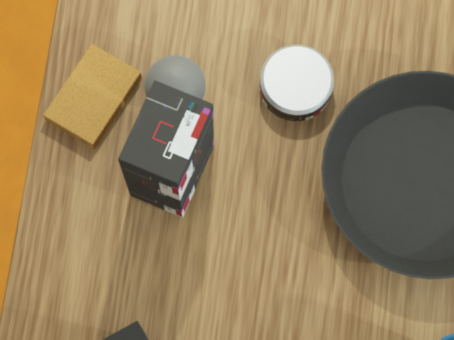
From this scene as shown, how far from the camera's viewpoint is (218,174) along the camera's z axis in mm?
1325

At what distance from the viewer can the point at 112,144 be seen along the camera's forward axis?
1333 millimetres

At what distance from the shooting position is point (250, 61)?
4.460ft

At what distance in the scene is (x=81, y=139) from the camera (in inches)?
52.10

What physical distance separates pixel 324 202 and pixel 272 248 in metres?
0.080

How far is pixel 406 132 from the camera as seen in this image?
133.5cm

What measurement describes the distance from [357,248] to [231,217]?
0.151m

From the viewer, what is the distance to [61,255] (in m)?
1.301

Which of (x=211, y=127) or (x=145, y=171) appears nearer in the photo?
(x=145, y=171)

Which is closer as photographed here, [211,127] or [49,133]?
[211,127]

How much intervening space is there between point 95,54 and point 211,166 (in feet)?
0.615

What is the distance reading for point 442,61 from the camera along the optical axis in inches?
53.58

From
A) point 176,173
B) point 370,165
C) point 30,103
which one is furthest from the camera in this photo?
point 30,103

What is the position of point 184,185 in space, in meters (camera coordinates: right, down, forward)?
(-0.045, 0.017, 1.208)

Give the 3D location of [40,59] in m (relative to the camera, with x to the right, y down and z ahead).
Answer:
(-0.376, -0.223, 2.314)

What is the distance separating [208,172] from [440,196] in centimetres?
26.8

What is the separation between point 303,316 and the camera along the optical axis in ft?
4.220
